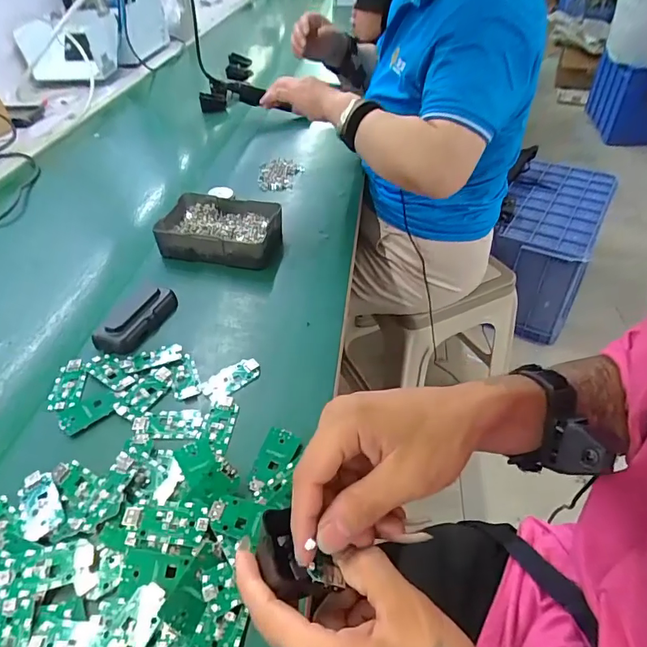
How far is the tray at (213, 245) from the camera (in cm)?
65.3
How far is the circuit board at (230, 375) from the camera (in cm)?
47.7
